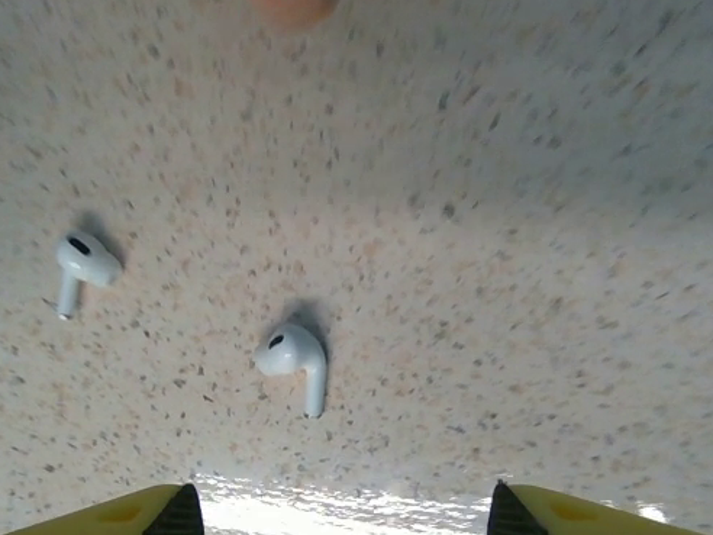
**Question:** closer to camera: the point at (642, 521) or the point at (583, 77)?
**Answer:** point at (642, 521)

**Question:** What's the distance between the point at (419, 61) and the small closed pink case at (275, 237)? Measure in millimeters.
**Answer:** Not in frame

